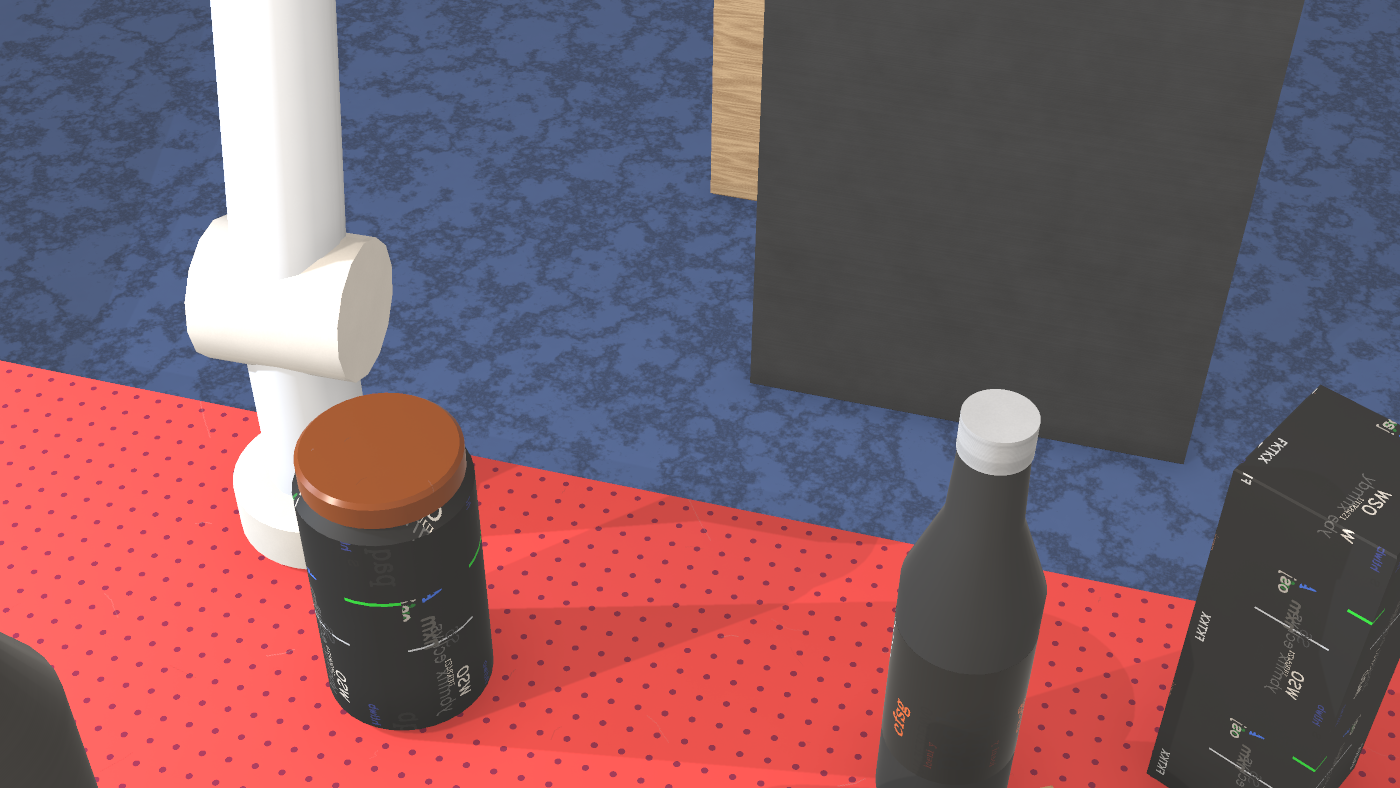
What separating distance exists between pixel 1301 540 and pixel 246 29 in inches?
18.91

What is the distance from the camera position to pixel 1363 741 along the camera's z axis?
83.8 cm

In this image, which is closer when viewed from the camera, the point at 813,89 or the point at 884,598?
the point at 884,598

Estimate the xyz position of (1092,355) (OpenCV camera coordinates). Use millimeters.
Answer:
(466, -46, 2184)

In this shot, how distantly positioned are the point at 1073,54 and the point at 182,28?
64.67 inches

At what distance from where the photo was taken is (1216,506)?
7.247 ft

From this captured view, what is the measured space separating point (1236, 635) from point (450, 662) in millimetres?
346

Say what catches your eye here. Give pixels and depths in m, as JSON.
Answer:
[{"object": "box", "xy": [1292, 610], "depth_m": 0.736}]

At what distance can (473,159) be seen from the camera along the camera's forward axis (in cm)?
272.6

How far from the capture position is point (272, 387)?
2.892 ft

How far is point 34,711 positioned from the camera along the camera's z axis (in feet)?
1.87

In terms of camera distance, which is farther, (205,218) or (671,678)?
(205,218)

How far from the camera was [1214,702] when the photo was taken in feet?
2.61

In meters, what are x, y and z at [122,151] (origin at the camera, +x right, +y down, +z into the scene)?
(-0.857, -0.360, 2.732)

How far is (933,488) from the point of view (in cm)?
222.7

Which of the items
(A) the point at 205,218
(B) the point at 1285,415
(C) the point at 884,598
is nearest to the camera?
(C) the point at 884,598

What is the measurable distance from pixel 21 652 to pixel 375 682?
26.8 cm

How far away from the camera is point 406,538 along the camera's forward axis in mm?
777
